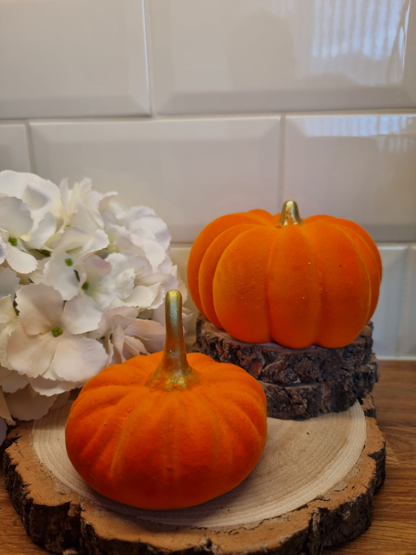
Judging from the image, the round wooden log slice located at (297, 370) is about 0.110m long.
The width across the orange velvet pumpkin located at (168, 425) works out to 0.097m.
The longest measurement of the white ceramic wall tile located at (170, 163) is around 0.183m.
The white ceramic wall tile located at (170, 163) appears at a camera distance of 0.424m.
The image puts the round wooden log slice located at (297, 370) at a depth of 0.334m.
